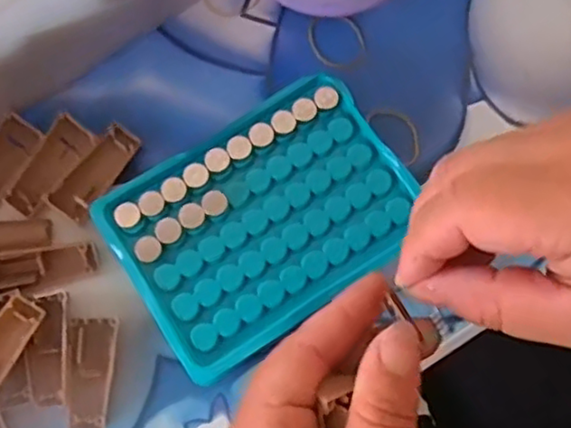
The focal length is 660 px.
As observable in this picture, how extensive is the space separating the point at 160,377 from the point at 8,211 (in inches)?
4.16

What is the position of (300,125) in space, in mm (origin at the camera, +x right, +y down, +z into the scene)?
(7, -42, 312)

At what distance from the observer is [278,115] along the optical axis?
0.308 m

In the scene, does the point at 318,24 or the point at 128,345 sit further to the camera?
the point at 318,24

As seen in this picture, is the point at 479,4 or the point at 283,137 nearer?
the point at 283,137

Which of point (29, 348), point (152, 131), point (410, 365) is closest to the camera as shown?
point (410, 365)

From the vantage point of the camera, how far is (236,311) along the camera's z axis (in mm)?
291

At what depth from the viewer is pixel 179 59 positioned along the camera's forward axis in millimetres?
339

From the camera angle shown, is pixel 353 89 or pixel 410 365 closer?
pixel 410 365

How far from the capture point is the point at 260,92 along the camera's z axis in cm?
33.5

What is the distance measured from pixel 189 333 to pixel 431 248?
5.04 inches

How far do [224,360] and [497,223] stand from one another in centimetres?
14.6

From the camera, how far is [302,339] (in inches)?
8.58

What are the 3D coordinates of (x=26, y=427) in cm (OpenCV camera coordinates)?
(-11.3, 9.3, 29.0)

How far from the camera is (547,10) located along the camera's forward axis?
0.348 m

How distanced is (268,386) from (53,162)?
0.174 metres

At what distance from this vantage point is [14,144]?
1.041 feet

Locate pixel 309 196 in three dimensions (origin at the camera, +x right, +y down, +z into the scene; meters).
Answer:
(0.011, -0.008, 0.304)

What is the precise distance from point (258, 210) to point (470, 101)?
0.125 meters

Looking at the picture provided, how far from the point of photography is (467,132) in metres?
0.330

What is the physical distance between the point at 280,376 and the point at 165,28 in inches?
8.17

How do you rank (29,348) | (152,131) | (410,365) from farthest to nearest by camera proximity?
(152,131) → (29,348) → (410,365)

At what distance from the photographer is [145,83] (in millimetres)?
334
